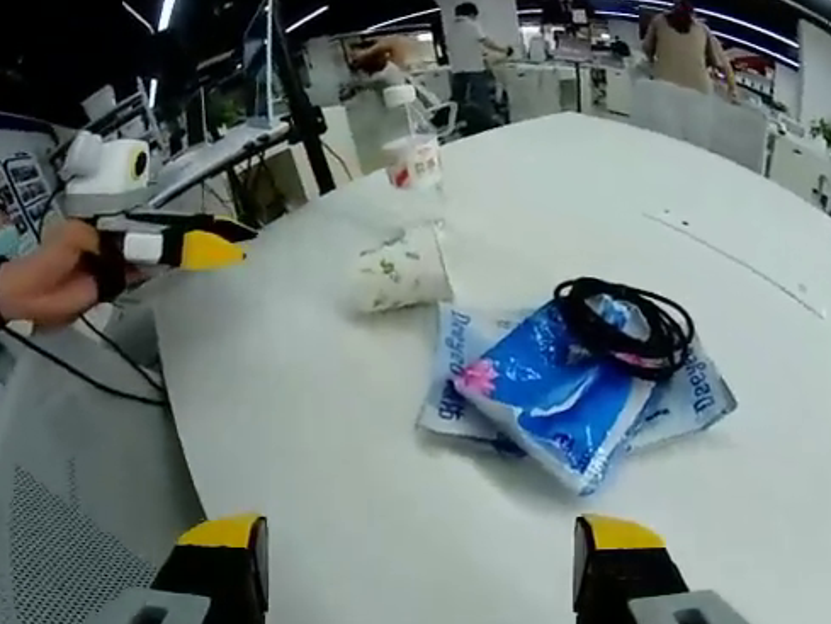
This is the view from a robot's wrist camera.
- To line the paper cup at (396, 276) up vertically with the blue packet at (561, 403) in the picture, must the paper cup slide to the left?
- no
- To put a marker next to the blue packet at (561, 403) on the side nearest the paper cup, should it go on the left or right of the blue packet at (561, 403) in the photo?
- left
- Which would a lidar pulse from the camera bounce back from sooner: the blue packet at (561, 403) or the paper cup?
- the blue packet
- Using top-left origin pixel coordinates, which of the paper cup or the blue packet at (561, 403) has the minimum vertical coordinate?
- the paper cup
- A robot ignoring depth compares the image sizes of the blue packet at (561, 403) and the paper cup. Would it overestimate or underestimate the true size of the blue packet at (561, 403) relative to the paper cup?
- overestimate
